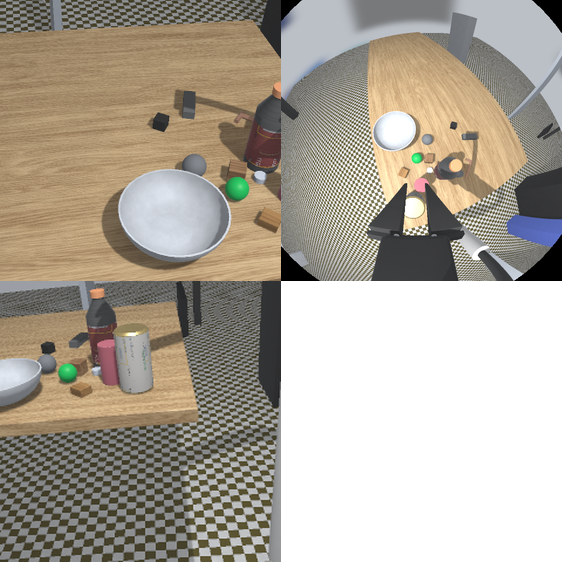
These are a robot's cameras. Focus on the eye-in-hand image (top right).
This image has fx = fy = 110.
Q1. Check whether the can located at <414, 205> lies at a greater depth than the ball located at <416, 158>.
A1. Nope

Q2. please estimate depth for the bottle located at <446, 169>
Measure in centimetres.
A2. Close to 27.0 cm.

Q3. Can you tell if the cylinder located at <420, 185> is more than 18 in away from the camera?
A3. Nope

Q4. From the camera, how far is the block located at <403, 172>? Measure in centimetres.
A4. I'd estimate 38.1 cm.

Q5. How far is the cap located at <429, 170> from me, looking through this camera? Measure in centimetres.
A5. It's 39.3 cm away.

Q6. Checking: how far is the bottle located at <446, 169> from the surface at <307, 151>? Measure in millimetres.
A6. 2071 mm or so.

